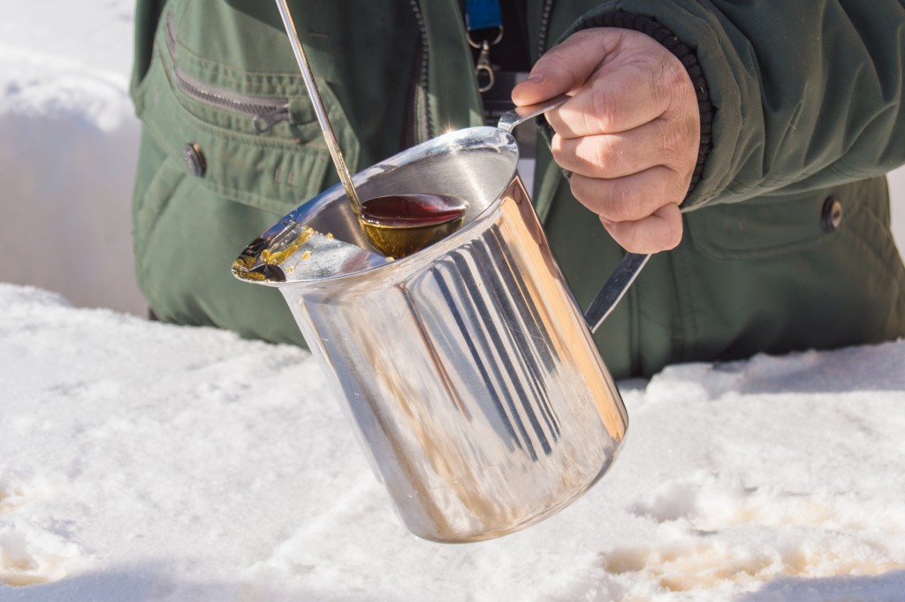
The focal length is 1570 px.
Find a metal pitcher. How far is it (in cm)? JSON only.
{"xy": [454, 343], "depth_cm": 64.8}
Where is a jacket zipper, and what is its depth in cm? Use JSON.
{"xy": [229, 98], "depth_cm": 94.1}
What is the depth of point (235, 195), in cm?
96.5
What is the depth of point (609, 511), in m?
0.79
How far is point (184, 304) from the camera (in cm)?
104.7
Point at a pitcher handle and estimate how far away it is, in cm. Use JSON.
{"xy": [627, 261], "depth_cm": 76.4}
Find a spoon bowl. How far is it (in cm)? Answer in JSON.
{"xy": [410, 221], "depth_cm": 66.2}
